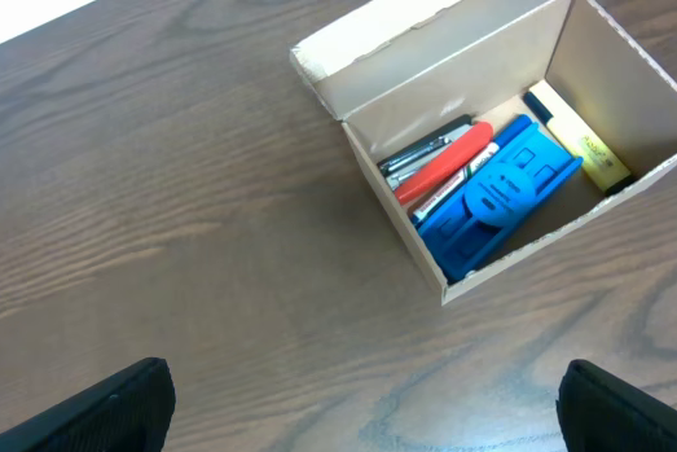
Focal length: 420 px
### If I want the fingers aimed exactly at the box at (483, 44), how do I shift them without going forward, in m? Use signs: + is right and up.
(+0.084, +0.062)

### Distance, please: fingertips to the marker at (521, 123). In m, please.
0.323

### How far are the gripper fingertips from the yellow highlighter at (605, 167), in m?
0.325

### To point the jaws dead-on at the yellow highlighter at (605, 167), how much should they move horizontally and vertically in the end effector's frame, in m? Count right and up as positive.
(+0.197, -0.029)

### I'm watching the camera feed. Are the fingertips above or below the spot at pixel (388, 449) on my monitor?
above

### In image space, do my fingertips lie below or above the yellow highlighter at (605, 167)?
below

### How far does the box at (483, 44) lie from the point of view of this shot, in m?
0.288

